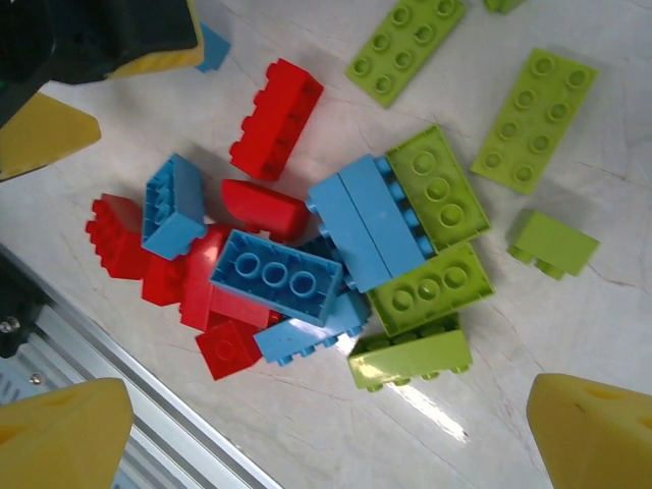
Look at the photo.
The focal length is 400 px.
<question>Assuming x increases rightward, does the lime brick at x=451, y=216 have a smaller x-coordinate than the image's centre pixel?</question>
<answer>no</answer>
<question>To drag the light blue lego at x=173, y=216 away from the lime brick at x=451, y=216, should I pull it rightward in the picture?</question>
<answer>no</answer>
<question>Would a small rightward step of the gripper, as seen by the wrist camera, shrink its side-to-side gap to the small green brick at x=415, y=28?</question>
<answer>yes</answer>
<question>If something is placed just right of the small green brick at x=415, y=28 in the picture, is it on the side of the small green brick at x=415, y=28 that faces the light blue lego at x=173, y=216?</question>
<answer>no</answer>
